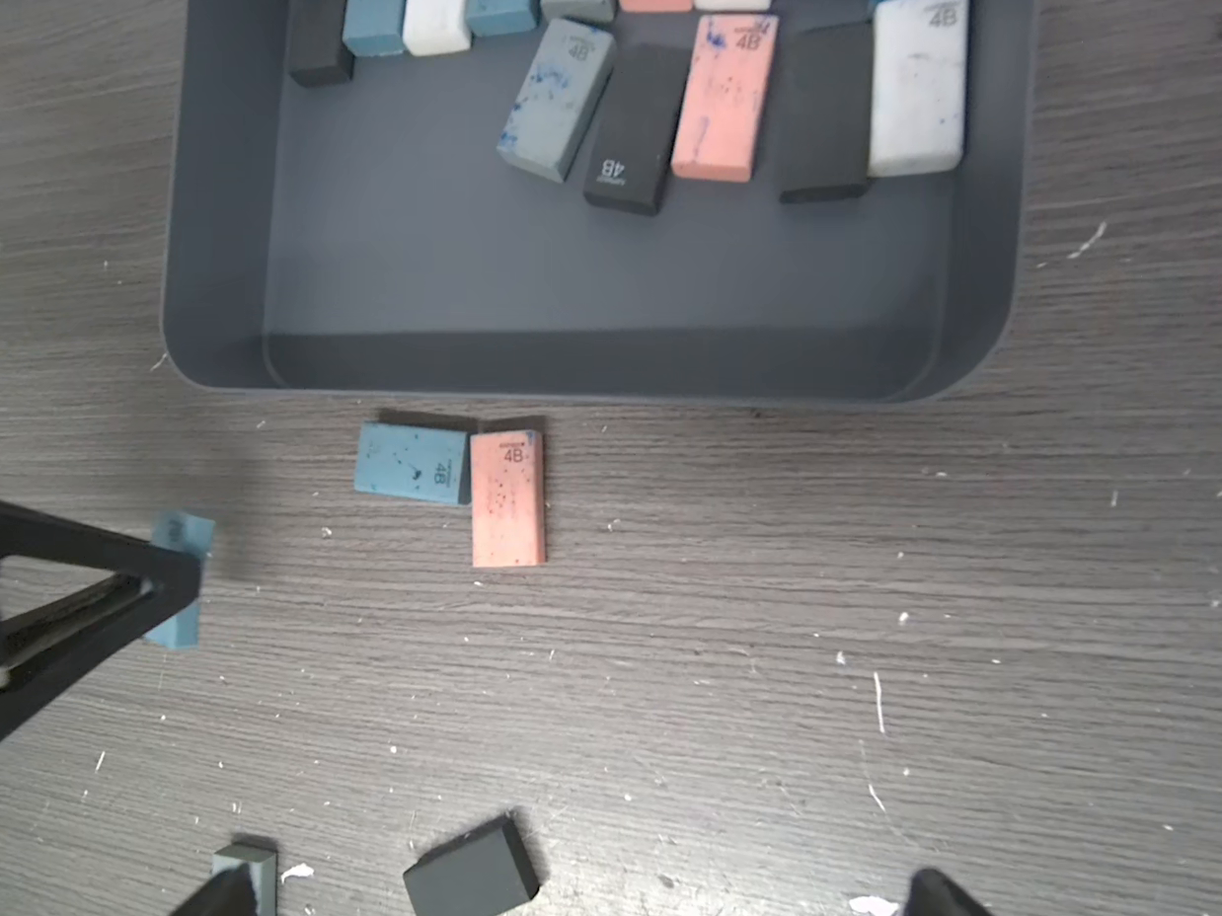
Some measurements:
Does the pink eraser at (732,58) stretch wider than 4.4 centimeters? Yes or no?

No.

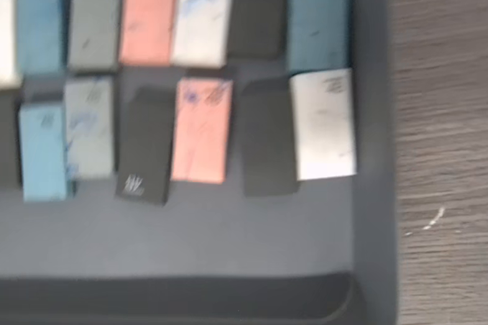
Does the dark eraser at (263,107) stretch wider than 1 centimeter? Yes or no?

Yes.

